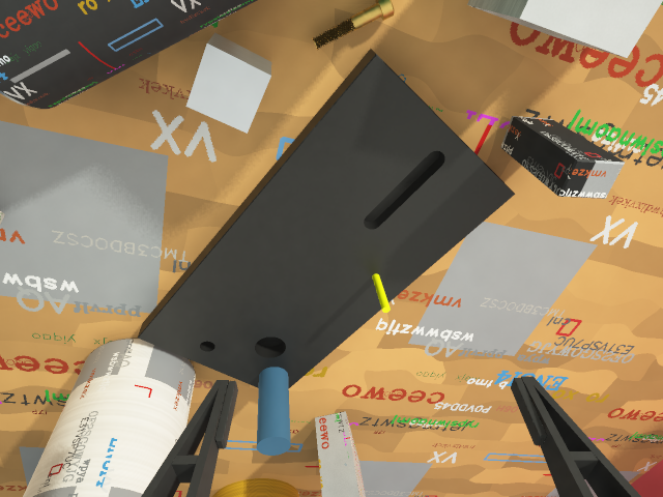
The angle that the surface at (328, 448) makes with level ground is 90°.
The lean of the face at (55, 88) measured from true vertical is 38°.
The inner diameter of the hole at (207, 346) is 1 cm.
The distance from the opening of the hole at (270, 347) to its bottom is 1 cm.
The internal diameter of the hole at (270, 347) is 2 cm.
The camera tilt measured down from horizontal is 54°.
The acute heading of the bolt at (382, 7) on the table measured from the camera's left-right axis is 25°.
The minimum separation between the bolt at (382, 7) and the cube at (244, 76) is 2 cm.
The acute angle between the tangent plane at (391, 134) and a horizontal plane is 0°.
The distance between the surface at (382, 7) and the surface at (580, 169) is 11 cm.
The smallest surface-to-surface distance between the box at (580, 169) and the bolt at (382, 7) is 8 cm.
